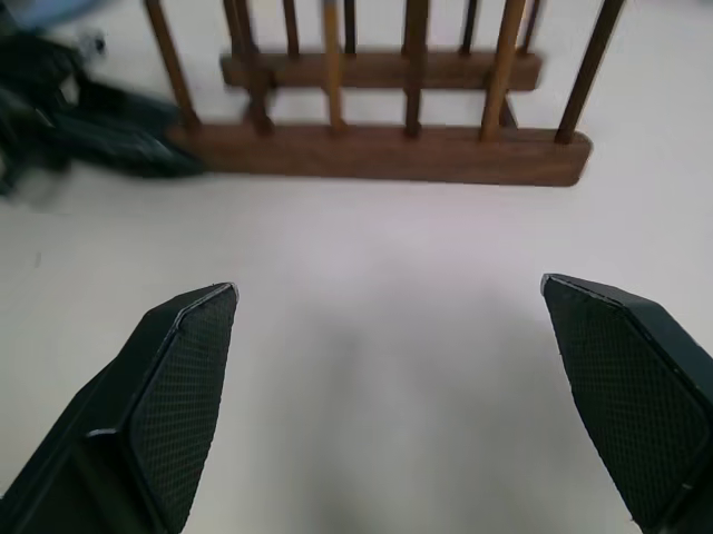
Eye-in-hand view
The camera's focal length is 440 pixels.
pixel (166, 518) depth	65 millimeters
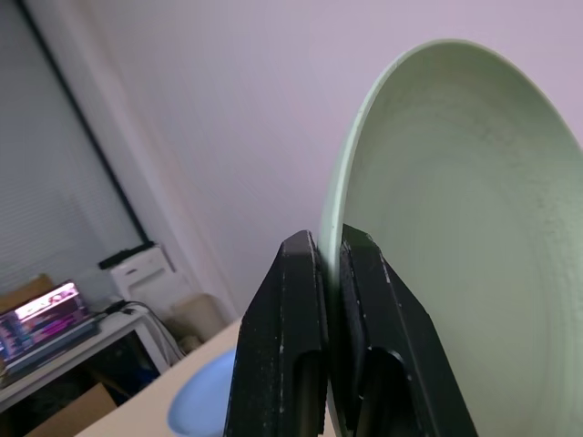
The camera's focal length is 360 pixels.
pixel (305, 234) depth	85 millimeters
